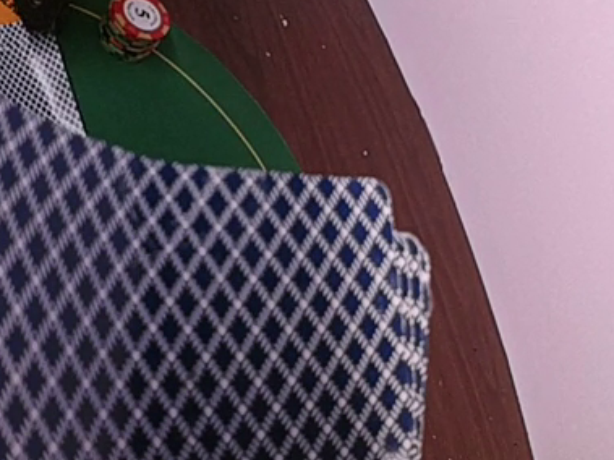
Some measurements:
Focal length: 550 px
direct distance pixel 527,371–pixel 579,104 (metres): 0.282
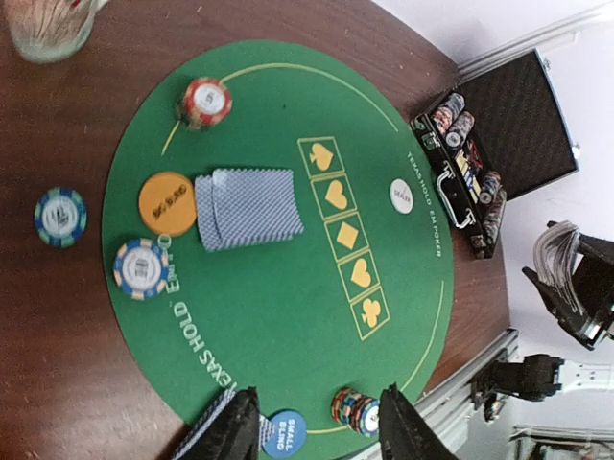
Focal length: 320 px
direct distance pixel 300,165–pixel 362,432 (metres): 0.274
